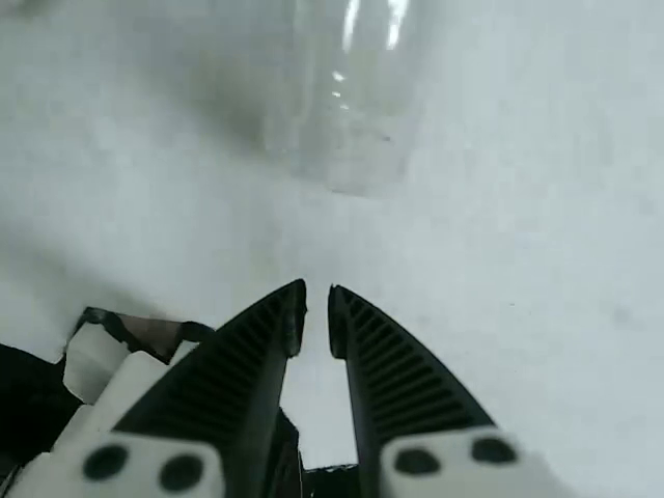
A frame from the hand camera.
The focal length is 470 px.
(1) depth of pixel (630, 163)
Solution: about 0.131 m
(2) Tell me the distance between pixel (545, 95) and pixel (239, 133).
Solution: about 0.092 m
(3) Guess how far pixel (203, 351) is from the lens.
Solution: about 0.104 m
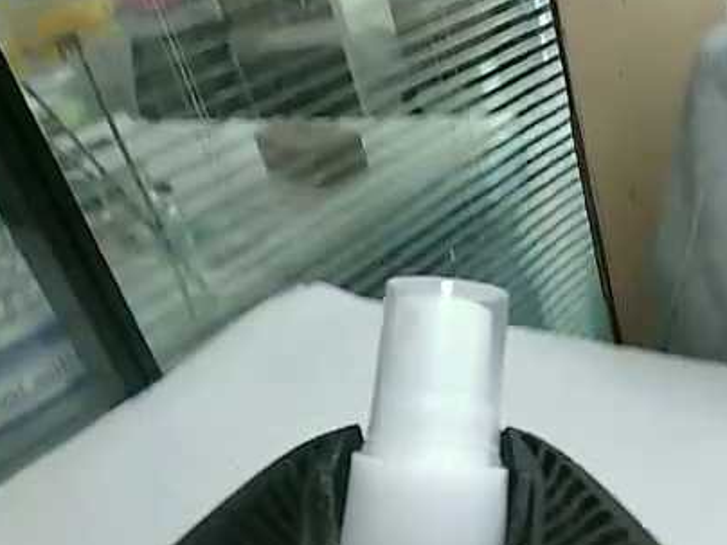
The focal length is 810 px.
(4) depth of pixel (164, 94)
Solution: about 0.804 m
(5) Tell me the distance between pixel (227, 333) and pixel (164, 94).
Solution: about 0.237 m
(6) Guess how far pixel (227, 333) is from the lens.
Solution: about 0.748 m
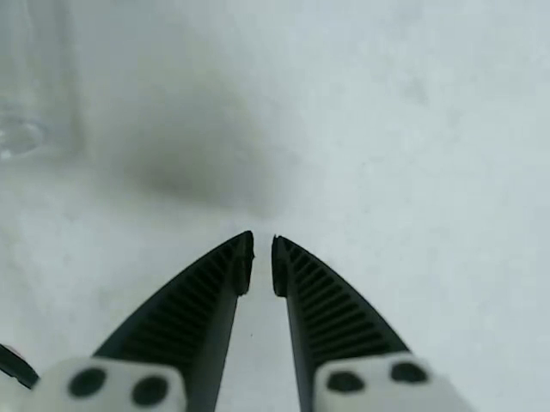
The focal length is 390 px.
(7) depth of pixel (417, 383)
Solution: about 0.074 m
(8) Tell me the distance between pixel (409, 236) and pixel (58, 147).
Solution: about 0.128 m
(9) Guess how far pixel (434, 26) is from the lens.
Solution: about 0.110 m
